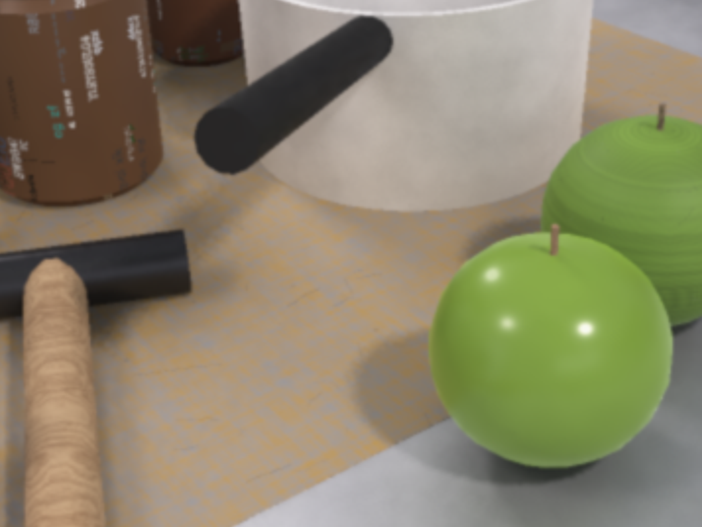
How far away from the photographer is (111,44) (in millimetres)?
584

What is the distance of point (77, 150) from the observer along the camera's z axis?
59.9cm

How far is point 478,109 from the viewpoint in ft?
1.91

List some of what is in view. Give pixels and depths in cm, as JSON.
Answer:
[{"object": "pot", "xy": [431, 75], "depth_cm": 56.8}, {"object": "jar", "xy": [59, 58], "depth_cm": 57.5}]

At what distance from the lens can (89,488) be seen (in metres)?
0.41

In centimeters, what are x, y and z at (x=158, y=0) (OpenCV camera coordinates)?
(-10.8, -14.8, 73.9)

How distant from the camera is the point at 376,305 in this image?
0.54m

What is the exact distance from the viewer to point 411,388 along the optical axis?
490 millimetres

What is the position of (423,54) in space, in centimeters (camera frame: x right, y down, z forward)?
(3.1, -8.9, 56.3)

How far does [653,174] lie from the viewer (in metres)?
0.48

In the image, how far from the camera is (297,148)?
0.61 meters
